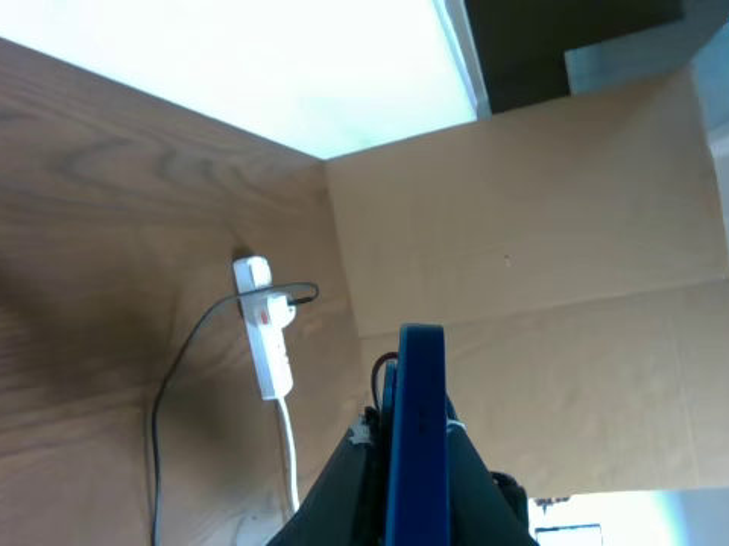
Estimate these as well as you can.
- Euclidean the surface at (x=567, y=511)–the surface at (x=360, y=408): 245.6 cm.
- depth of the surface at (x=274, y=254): 83.9 cm.
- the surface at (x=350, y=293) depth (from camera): 111.7 cm.
